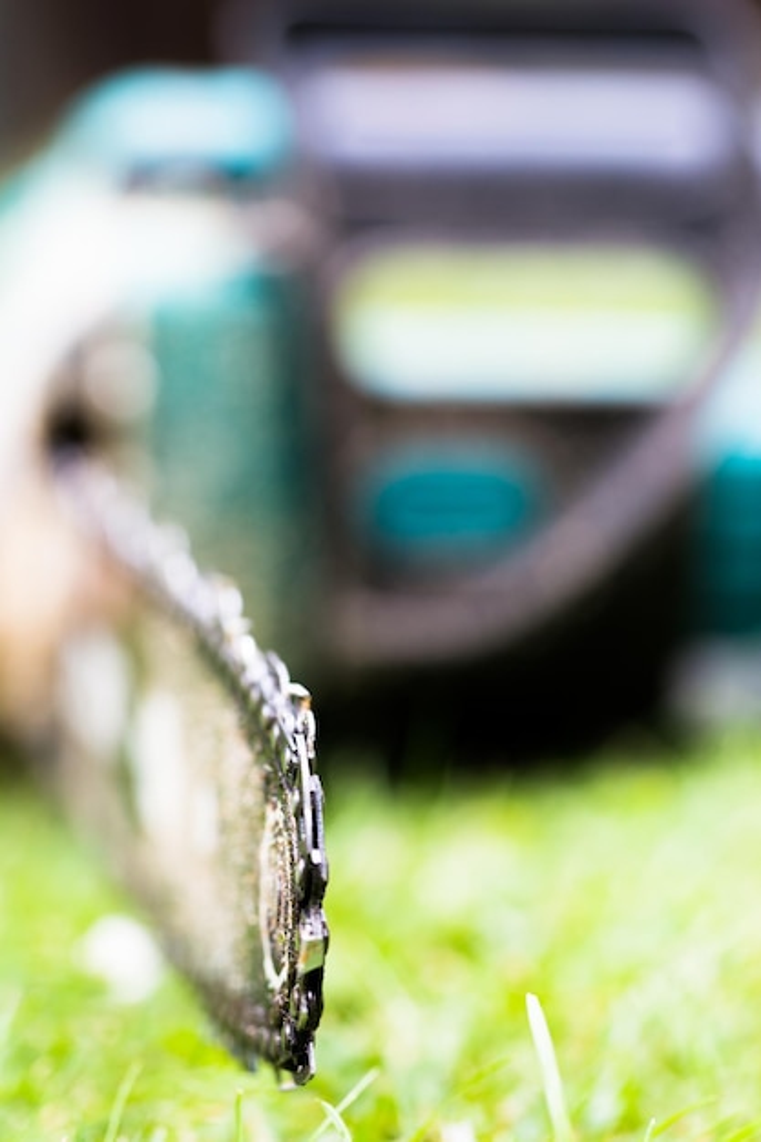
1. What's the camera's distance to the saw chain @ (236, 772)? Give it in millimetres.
around 522 mm
